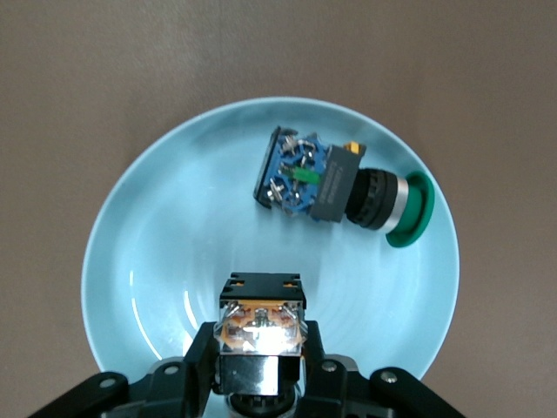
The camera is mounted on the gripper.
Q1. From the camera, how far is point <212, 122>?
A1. 0.148 m

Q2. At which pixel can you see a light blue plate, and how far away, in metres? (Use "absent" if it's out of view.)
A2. <130, 262>, 0.164 m

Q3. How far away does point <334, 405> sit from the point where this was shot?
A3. 0.090 m

